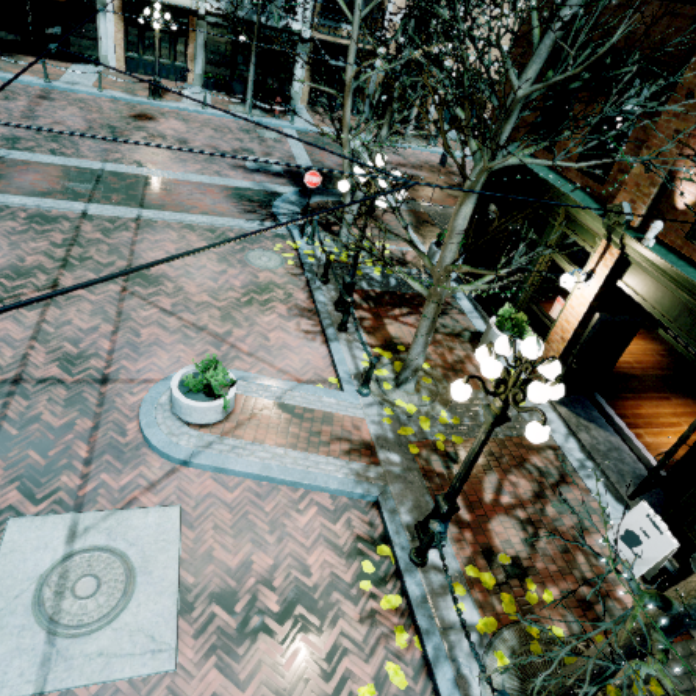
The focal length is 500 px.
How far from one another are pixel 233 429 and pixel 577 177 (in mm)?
8329

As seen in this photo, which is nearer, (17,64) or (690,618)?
(690,618)

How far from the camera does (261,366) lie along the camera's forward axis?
32.3 ft

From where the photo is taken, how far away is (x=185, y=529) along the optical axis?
22.7 ft

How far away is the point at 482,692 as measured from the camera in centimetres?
601

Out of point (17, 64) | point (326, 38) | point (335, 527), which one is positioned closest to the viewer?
point (335, 527)

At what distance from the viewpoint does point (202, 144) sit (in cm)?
1908

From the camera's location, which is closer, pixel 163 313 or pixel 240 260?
pixel 163 313

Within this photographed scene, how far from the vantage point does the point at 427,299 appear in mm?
8764

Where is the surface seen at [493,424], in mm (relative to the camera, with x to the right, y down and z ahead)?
(1714, 892, 5915)

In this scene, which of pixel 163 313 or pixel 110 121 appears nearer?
pixel 163 313

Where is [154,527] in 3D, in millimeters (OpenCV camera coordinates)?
(-2589, 2389, 6836)

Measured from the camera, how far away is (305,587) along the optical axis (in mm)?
6674

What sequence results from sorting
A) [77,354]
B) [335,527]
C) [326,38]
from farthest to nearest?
[326,38], [77,354], [335,527]

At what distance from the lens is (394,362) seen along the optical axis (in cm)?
1063

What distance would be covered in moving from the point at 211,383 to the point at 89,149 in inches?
495

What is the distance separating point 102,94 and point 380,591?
2262 centimetres

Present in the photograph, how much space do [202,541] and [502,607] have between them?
4.15 metres

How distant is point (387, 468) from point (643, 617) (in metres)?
4.21

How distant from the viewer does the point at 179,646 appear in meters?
5.84

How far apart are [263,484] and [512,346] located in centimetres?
431

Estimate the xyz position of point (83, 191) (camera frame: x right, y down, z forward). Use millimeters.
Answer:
(-7383, -4392, 13912)

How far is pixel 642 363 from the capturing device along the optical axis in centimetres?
1284
